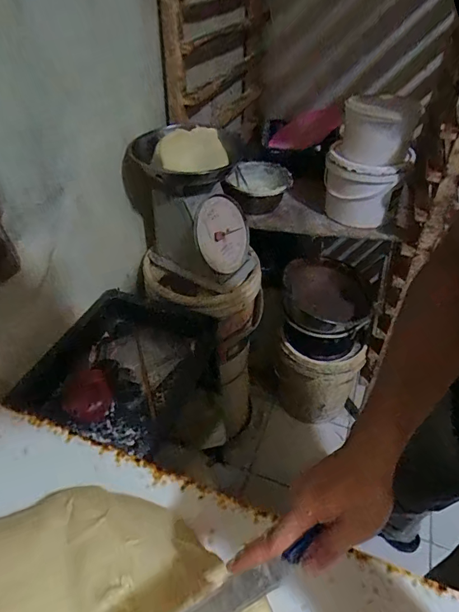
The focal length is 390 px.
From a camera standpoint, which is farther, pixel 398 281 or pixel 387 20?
pixel 387 20

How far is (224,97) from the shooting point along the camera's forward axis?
3.797 feet

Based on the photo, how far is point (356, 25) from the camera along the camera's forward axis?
4.093 feet

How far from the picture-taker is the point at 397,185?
96.4 cm

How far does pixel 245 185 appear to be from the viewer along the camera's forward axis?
3.661 feet

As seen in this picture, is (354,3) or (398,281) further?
(354,3)

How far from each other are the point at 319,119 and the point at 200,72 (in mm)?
499

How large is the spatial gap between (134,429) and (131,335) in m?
0.232

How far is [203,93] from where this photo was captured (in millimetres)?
1015

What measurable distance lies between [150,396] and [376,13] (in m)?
1.354

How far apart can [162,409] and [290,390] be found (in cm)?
72.7

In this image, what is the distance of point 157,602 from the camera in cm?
40.5

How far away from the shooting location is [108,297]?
2.998 feet

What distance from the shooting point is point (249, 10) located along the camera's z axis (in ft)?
3.821

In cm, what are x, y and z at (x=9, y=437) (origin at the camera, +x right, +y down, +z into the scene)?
(-34.9, 20.9, 61.8)

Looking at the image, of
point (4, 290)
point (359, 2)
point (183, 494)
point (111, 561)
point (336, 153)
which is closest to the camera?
point (111, 561)

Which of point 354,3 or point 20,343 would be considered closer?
point 20,343

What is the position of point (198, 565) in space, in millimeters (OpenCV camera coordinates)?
(-35, 292, 438)

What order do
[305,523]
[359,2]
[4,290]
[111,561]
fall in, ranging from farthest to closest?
[359,2] > [4,290] > [111,561] > [305,523]

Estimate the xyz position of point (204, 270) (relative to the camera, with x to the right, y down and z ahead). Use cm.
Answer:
(-6.1, -8.7, 95.4)

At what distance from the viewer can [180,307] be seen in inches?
36.45

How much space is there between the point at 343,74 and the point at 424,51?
0.253 metres

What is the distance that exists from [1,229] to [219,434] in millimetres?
610
